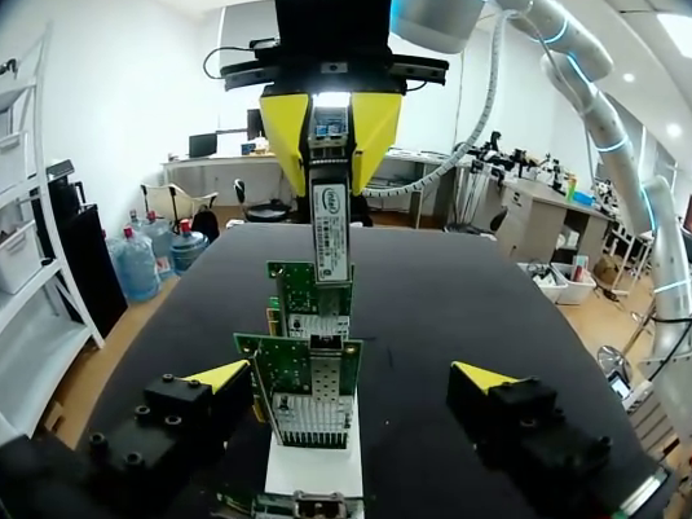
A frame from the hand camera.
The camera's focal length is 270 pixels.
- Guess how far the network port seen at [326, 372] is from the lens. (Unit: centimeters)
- roughly 12.9 cm
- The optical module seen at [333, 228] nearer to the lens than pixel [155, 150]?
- yes
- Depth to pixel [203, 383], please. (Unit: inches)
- roughly 2.8 in
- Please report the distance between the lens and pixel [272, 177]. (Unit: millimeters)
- roughly 2847 mm
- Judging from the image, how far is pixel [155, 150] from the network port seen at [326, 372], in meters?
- roughly 2.822 m
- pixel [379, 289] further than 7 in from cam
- yes
